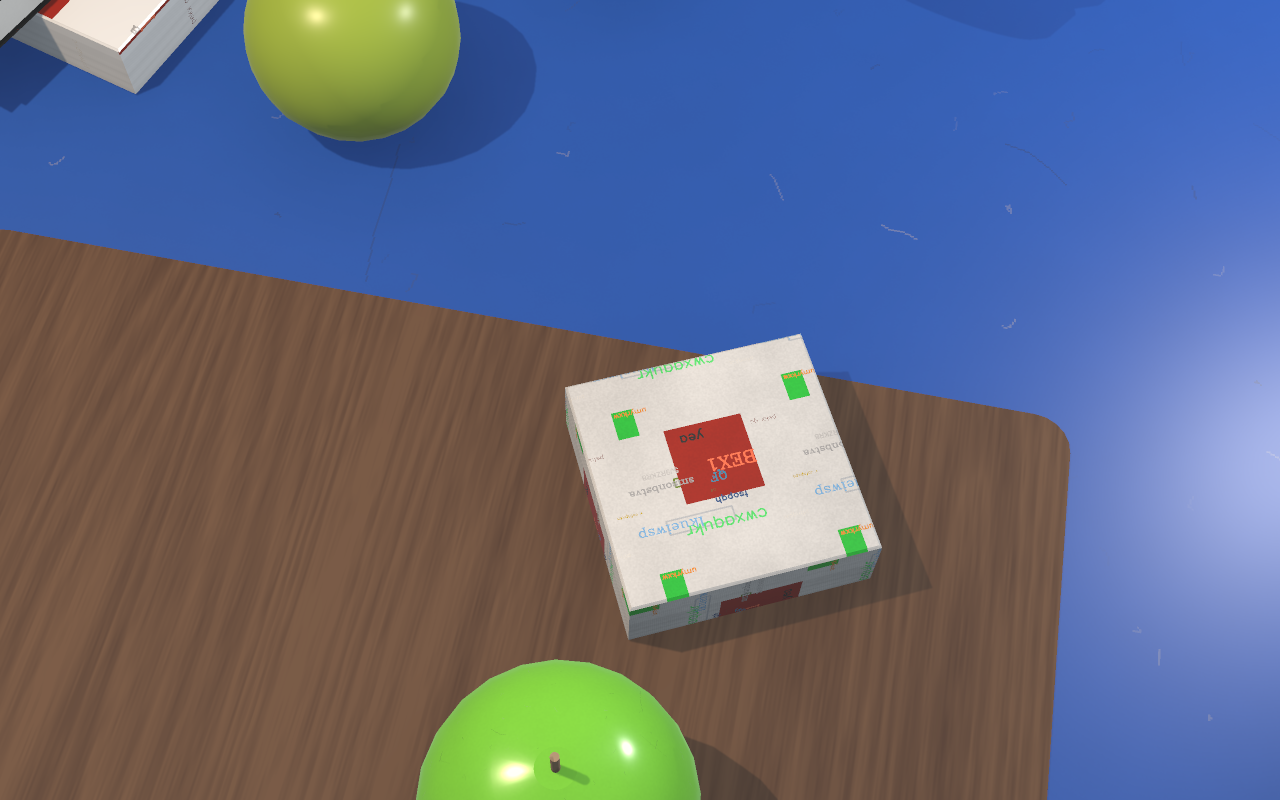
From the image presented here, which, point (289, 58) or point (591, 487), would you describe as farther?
point (289, 58)

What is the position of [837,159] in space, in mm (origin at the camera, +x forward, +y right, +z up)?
(584, 75, 91)

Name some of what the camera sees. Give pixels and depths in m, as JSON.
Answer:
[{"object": "box", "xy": [719, 485], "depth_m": 0.487}]

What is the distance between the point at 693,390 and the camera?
0.50 metres

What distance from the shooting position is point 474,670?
1.585 ft

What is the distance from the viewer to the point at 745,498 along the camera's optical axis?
48.5 cm

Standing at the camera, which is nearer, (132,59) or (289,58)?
(289,58)

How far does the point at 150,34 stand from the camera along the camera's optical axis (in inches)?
22.94

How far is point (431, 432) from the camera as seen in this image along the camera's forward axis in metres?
0.52

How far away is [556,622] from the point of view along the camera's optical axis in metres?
0.49

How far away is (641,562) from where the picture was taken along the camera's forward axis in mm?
473

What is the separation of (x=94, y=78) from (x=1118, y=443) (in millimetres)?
405

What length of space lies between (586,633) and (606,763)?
0.09 m

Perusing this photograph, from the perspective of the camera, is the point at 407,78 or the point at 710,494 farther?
the point at 407,78

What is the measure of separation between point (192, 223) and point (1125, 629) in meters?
0.35

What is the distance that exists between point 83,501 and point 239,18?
0.21m

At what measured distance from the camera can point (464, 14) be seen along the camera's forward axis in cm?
61.5

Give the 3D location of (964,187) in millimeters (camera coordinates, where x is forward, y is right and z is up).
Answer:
(579, 122, 80)
